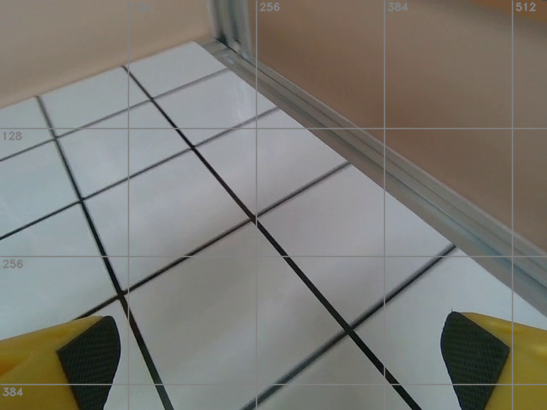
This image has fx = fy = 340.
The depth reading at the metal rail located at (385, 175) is 0.262 metres.
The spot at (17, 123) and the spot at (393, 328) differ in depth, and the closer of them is the spot at (393, 328).
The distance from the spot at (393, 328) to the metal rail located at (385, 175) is 0.120 metres.
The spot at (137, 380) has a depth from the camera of 0.180 metres.
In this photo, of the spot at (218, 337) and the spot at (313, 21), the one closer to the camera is the spot at (218, 337).
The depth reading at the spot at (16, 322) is 0.206 metres.
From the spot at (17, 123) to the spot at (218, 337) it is 0.325 metres.
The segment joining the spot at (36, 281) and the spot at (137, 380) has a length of 0.105 metres.
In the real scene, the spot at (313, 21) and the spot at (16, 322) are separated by 0.346 metres, point to point.
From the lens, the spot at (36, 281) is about 0.224 metres away.
